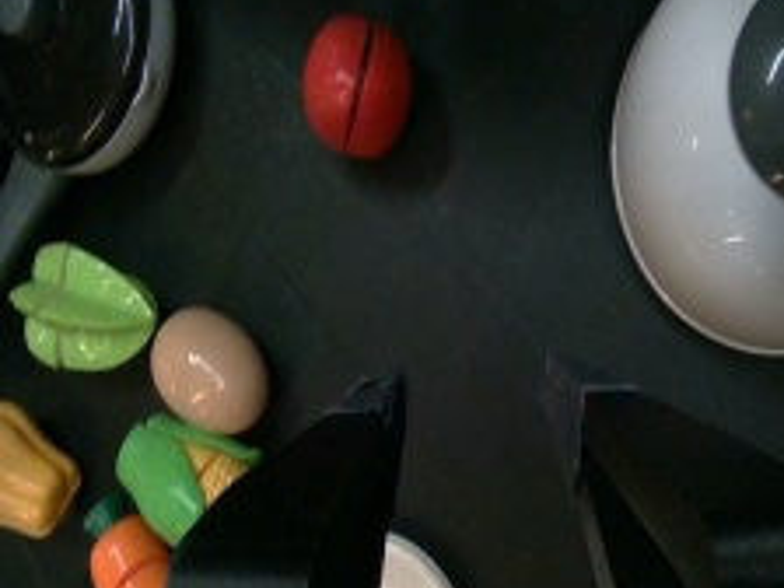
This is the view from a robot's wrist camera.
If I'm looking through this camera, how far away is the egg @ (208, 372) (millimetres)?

251 millimetres.

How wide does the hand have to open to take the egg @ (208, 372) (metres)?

0.052 metres.

